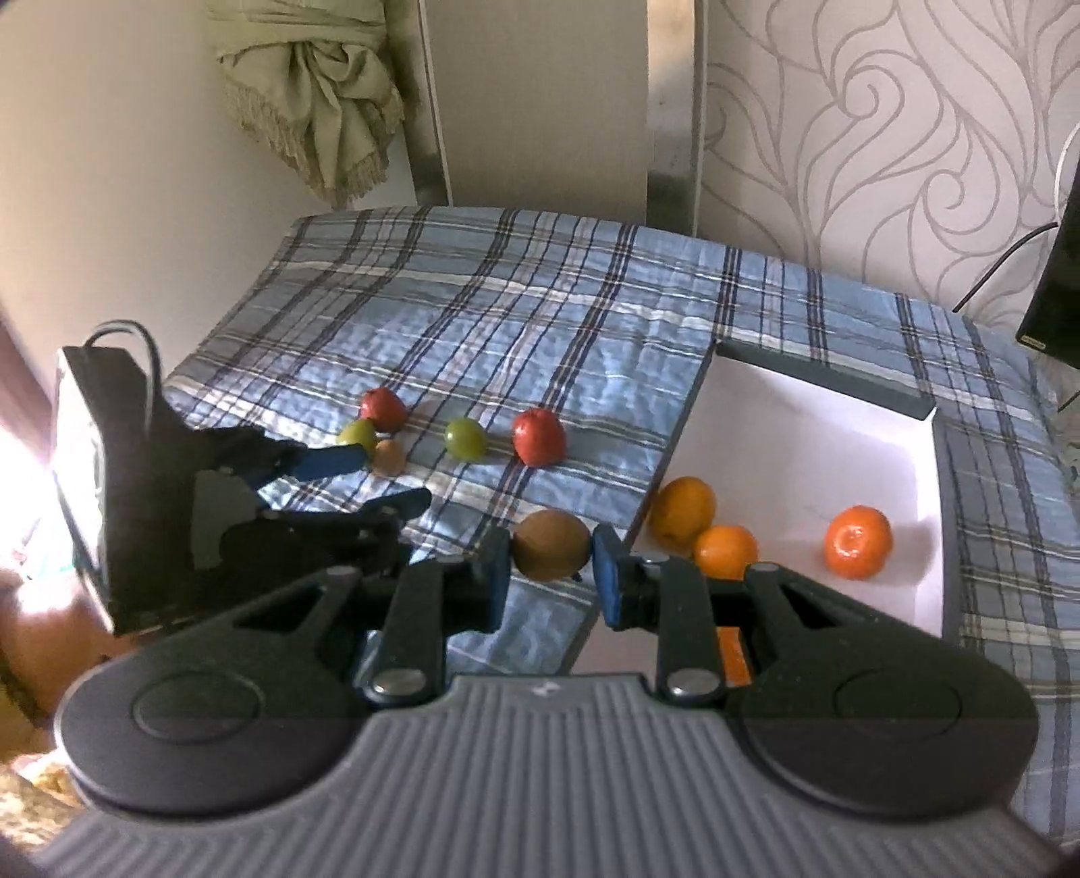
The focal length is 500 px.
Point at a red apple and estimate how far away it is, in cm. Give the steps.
Pixel: (538, 431)
Opposite edges: (531, 409), (545, 465)
Span in the image = √((545 − 531)² + (465 − 409)²) = 58 px
Physical span ≈ 3.4 cm
Distance from the camera = focal length × physical span / span in the image = 500 × 3.4 / 58 = 29.3 cm
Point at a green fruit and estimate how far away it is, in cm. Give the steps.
Pixel: (466, 440)
Opposite edges: (465, 418), (465, 460)
Span in the image = 460 − 418 = 42 px
Physical span ≈ 2.6 cm
Distance from the camera = focal length × physical span / span in the image = 500 × 2.6 / 42 = 31.0 cm
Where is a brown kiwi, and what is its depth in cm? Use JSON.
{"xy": [549, 547], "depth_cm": 13.3}
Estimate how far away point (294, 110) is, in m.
0.457
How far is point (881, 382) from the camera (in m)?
0.342
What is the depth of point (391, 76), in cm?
51.8
